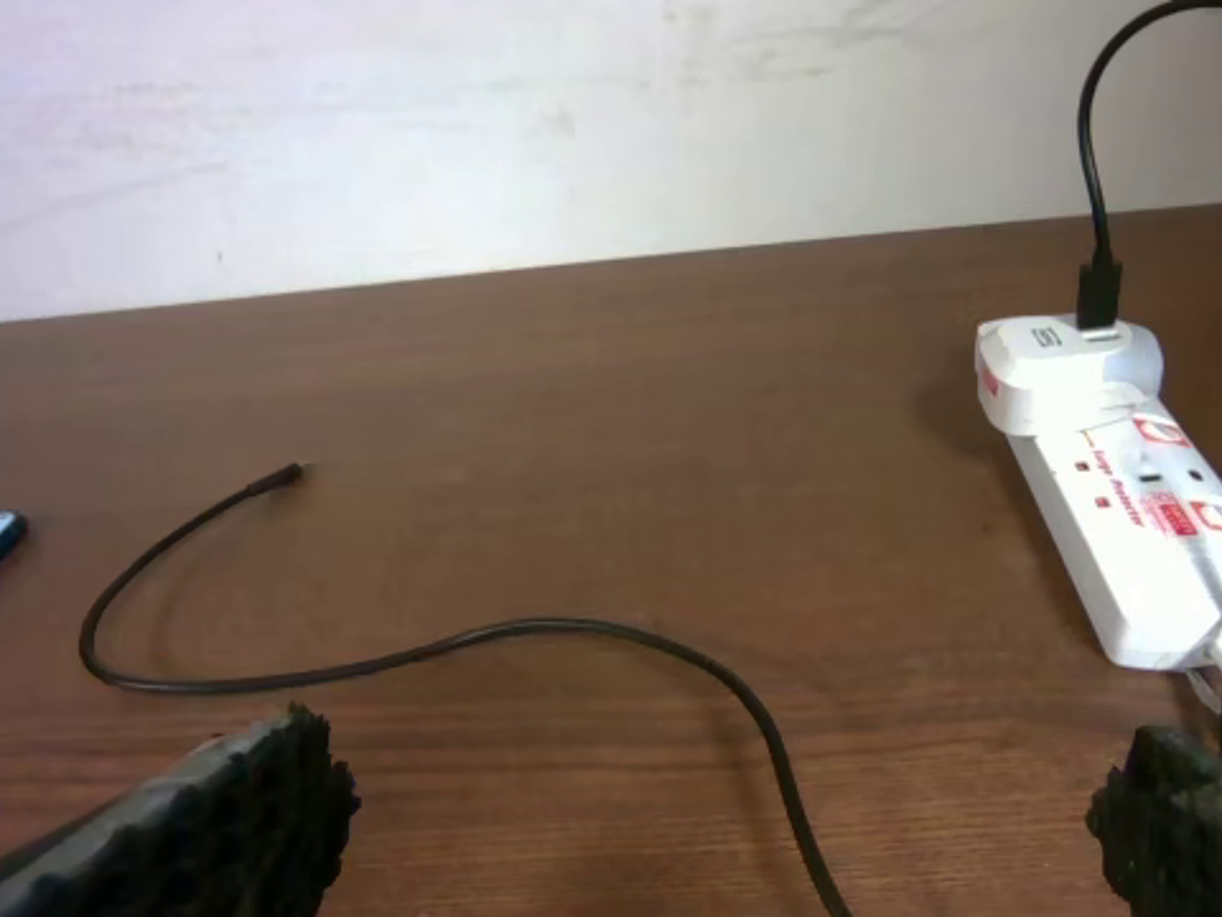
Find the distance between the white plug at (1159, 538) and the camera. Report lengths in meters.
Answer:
About 0.292 m.
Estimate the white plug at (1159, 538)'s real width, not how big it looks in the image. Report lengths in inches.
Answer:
About 2.7 in, judging by the image.
